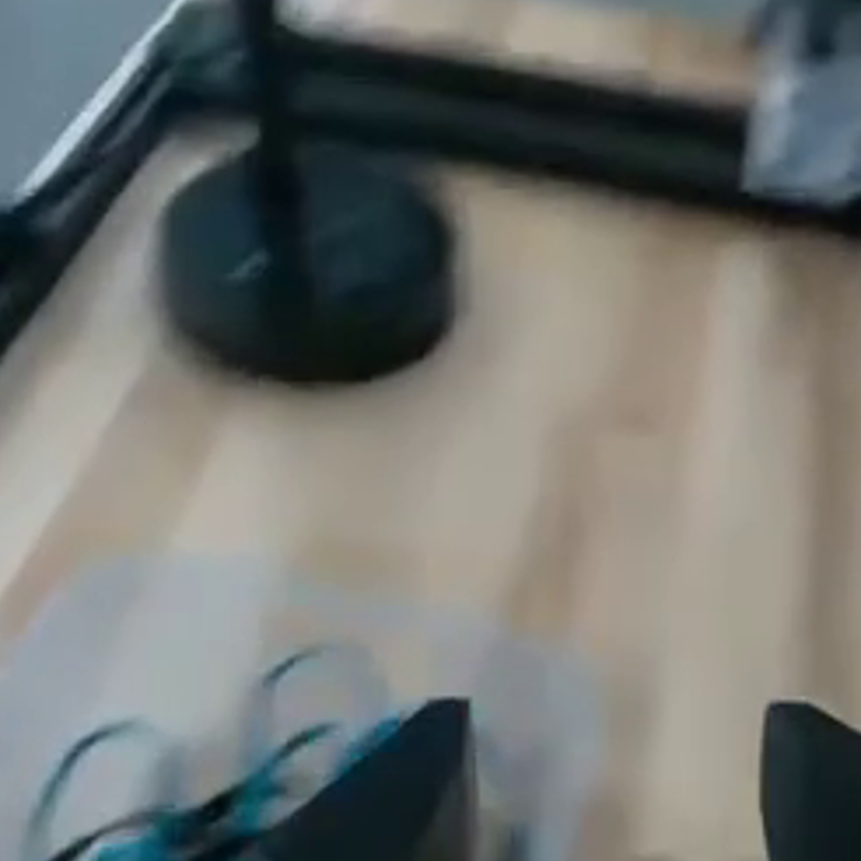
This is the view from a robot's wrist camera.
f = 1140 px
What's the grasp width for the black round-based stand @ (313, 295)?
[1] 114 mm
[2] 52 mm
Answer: 1
